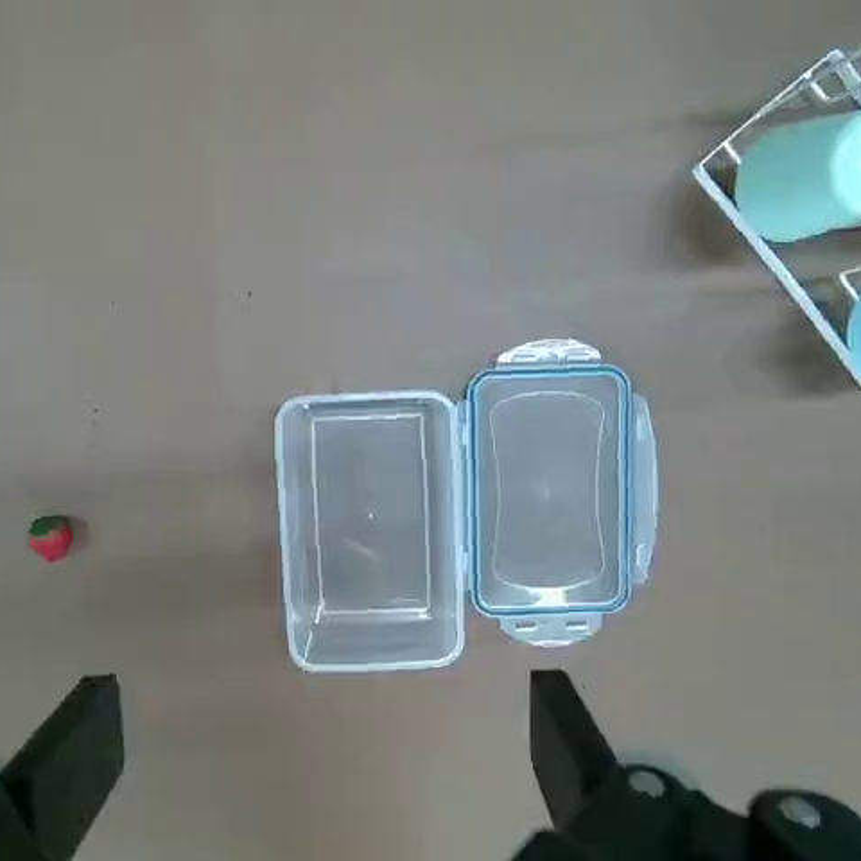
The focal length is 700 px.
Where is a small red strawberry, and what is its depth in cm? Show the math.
Position in the image: (51, 533)
Edge pixels: (51, 515), (51, 562)
Size in pixels = 562 - 515 = 47 px
Physical size ≈ 3.7 cm
Distance from the camera = focal length × physical size / size in pixels = 700 × 3.7 / 47 = 55.1 cm
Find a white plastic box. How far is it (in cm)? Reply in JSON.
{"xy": [513, 494], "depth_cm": 56.0}
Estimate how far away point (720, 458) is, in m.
0.559
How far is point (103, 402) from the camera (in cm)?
55.5
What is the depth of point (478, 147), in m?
0.535
